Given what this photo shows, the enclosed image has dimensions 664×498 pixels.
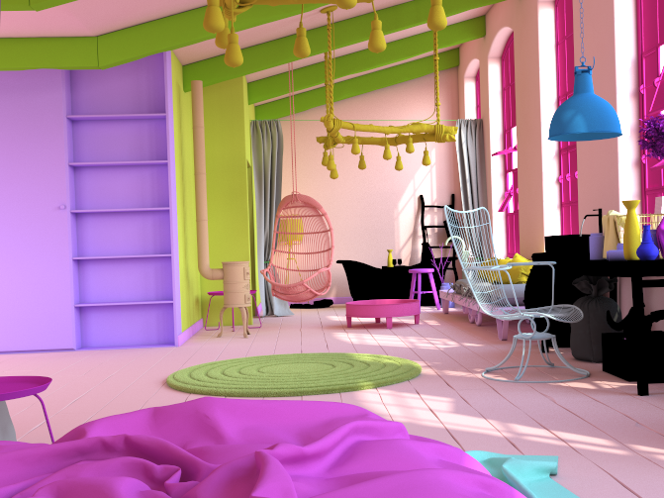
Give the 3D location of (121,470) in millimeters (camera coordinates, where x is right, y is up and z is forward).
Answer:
(-550, -579, 2309)

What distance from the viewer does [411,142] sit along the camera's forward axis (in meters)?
9.83

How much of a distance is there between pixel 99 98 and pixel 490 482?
7.62m

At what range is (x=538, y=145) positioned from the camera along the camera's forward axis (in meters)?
9.75

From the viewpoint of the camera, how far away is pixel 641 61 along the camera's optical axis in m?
7.28

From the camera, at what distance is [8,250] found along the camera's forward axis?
8831 mm

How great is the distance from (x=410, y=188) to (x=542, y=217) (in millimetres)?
4945

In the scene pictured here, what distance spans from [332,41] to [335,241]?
4808mm

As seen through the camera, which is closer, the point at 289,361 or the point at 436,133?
the point at 289,361

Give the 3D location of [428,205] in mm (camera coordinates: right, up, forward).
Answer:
(1598, 715, 14394)

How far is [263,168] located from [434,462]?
1009 centimetres

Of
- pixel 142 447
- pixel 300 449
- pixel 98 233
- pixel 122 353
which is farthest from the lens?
pixel 98 233

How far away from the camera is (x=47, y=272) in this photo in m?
8.84

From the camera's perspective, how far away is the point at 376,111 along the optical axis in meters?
14.4

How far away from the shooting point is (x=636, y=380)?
18.8 ft

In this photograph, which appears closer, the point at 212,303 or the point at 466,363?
the point at 466,363

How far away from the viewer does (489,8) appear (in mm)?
11929

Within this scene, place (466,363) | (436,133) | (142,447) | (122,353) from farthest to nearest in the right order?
(436,133) > (122,353) > (466,363) > (142,447)

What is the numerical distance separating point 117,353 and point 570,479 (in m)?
5.86

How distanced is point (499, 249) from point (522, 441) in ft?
27.1

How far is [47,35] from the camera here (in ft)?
26.2

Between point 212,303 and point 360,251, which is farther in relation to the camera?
point 360,251

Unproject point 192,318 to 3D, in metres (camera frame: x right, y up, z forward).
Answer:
(-1.60, -0.80, 10.17)
